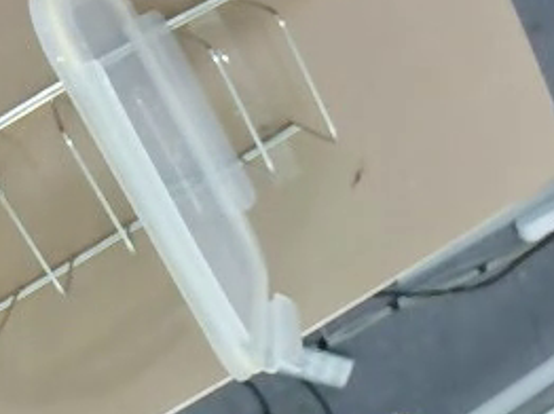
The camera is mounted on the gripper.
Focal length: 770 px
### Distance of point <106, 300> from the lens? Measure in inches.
It's 17.0 inches away.

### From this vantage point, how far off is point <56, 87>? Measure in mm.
402 millimeters or so.

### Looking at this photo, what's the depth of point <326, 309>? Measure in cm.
The depth is 45.5 centimeters.

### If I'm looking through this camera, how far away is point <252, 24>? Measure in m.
0.418 meters.

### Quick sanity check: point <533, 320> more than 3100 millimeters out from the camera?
No.

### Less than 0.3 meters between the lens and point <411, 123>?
No.

